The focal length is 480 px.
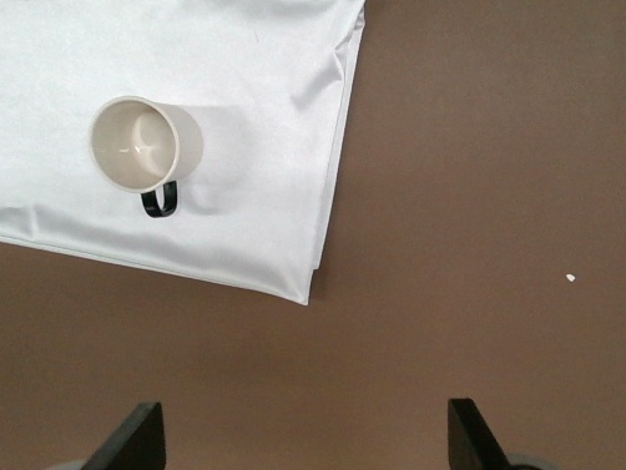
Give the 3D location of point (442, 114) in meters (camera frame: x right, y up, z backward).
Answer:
(0.142, 0.133, -0.523)

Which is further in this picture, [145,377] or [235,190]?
[145,377]

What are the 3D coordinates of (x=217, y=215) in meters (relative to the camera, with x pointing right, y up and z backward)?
(-0.111, 0.024, -0.575)

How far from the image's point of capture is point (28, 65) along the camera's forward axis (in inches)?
22.38

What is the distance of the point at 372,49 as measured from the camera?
1.703ft

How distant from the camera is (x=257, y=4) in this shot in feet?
1.71

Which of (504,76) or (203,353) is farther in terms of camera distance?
(203,353)

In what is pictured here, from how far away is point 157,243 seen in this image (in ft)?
1.92

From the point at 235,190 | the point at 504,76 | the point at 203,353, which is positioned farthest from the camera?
the point at 203,353

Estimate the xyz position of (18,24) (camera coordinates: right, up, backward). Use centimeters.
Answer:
(-33.4, 23.9, -56.0)

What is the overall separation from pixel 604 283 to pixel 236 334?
0.44 metres

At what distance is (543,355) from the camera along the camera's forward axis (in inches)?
22.17

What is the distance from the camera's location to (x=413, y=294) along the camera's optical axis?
0.57 metres

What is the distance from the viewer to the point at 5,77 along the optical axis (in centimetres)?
57.4

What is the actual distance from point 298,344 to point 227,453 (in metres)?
0.18

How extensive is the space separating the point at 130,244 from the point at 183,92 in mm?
191

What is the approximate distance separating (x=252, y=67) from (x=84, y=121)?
0.689 ft

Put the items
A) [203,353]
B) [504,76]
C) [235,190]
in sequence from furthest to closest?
[203,353]
[235,190]
[504,76]

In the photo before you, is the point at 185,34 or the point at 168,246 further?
the point at 168,246

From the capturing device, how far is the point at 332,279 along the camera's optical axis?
0.58 meters

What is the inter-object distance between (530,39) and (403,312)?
334mm

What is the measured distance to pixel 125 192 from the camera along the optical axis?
0.58 meters

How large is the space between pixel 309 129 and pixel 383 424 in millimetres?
375
